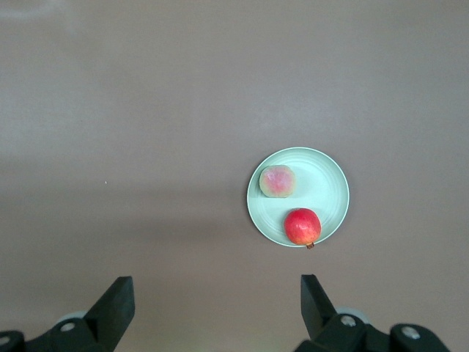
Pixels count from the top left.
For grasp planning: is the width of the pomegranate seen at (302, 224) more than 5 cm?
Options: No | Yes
Yes
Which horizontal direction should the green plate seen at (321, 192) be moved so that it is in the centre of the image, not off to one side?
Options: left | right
left
